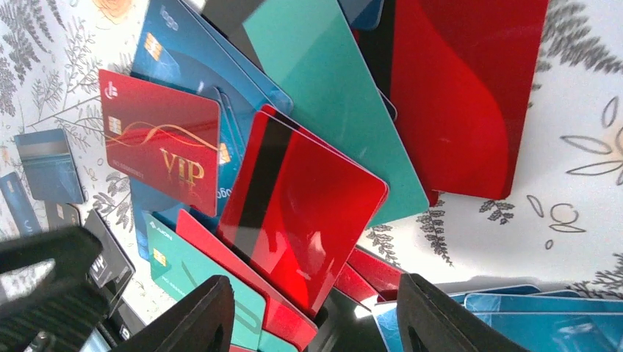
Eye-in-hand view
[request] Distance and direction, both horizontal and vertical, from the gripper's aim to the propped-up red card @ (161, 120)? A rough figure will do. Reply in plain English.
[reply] Just 8cm left and 3cm up.
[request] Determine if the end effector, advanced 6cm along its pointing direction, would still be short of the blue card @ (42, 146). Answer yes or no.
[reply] yes
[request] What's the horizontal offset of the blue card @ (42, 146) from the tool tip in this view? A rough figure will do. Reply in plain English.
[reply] Just about 21cm left.
